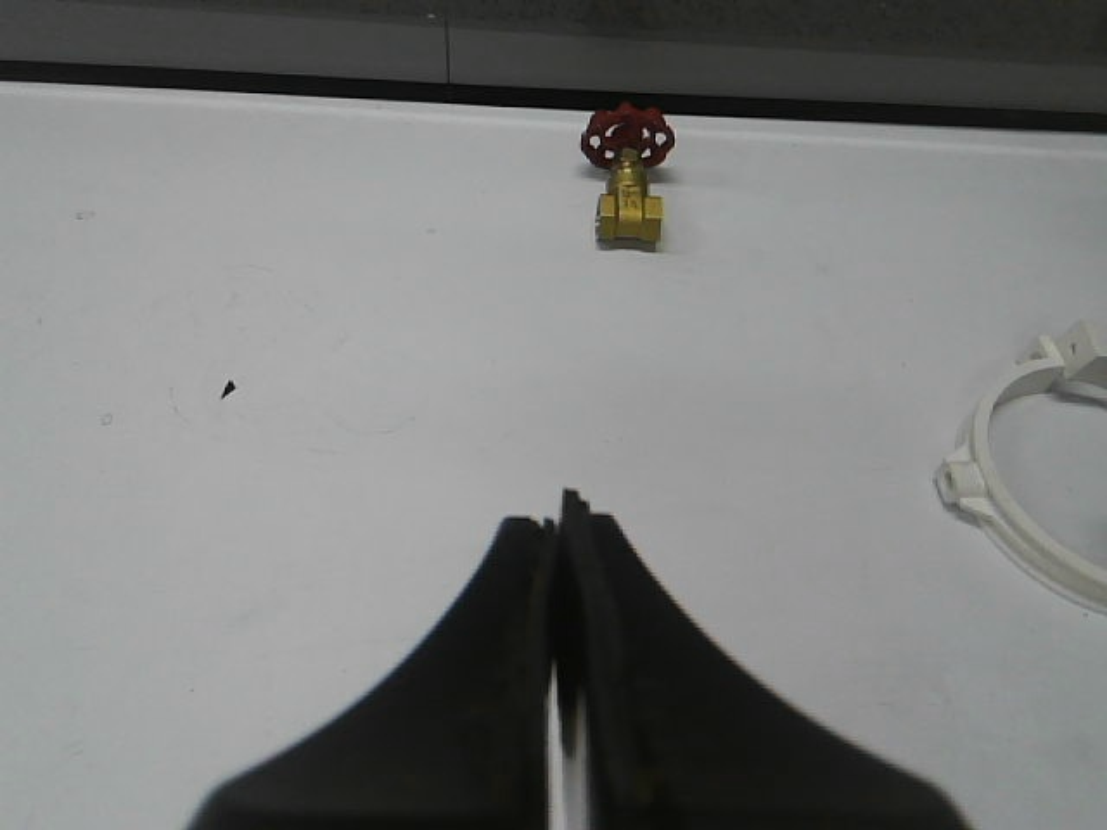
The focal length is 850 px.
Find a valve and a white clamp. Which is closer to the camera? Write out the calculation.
Valve: at (628, 139), depth: about 47.3 cm
White clamp: at (1066, 363), depth: about 40.5 cm
Compare the depths: 40.5 < 47.3
Answer: white clamp
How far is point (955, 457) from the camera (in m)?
0.371
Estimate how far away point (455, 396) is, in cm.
39.3
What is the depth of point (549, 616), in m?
0.102
